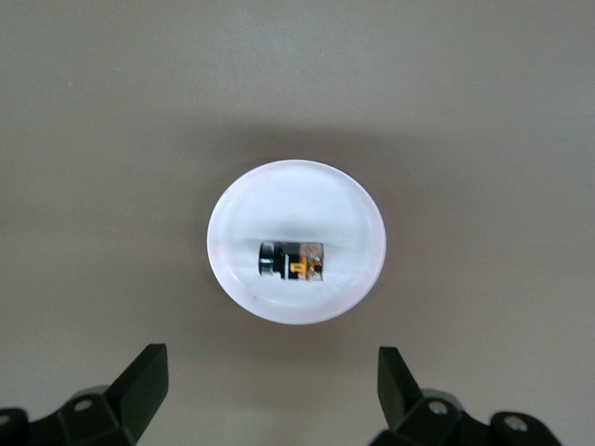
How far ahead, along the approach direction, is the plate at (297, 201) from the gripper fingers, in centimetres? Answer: ~21.8 cm
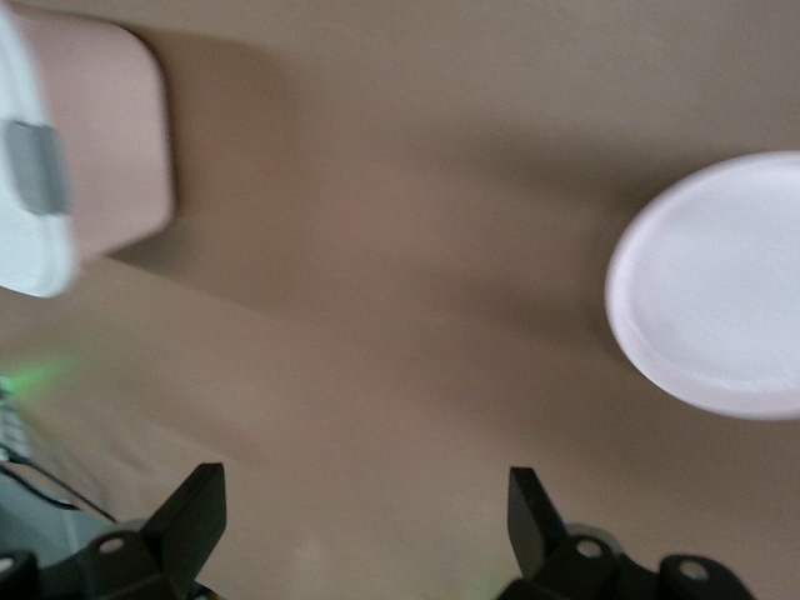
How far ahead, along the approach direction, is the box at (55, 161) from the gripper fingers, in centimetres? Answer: ~21.8 cm
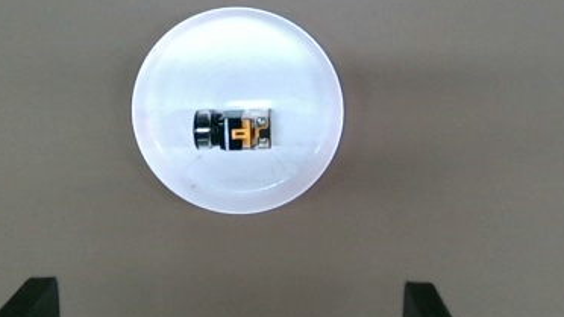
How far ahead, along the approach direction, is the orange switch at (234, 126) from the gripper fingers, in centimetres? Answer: ~33.0 cm
